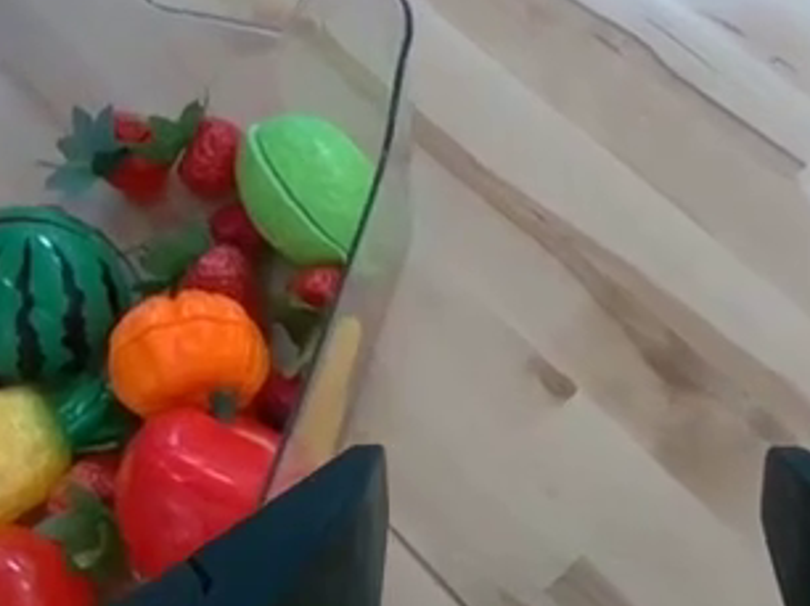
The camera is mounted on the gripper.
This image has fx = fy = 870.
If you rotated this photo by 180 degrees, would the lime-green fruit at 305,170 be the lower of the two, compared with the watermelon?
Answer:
Yes
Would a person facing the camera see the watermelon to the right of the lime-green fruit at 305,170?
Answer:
Yes
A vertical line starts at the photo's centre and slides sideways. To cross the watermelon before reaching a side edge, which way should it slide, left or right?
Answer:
Left
